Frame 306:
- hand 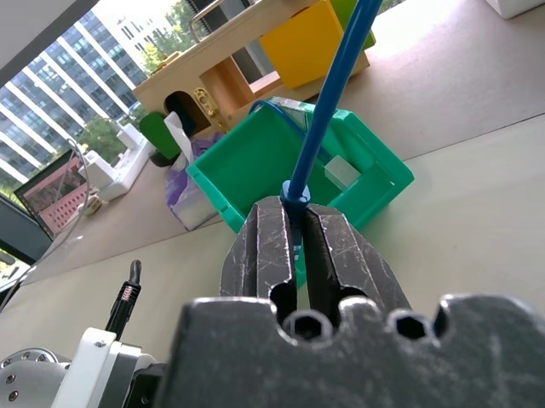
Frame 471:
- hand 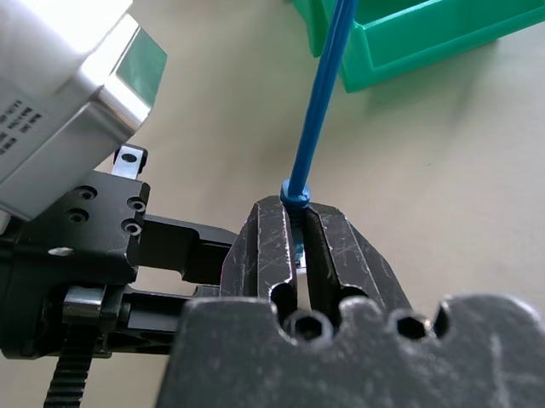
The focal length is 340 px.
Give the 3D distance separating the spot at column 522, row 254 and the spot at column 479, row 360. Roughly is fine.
10 cm
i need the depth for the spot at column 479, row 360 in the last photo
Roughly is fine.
4 cm
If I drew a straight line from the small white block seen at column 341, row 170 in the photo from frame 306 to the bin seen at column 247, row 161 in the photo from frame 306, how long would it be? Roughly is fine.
11 cm
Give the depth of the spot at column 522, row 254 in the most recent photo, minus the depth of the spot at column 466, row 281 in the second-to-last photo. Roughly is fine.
-7 cm
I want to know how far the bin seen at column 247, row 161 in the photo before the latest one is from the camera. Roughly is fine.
35 cm
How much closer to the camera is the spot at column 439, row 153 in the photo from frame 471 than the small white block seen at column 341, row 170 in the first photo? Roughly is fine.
12 cm
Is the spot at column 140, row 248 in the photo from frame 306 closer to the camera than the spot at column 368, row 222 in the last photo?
no
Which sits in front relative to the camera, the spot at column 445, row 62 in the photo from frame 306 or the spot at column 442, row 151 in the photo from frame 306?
the spot at column 442, row 151 in the photo from frame 306
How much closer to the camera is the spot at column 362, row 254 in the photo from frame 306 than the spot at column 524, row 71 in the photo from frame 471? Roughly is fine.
9 cm
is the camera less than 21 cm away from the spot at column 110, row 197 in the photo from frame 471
yes
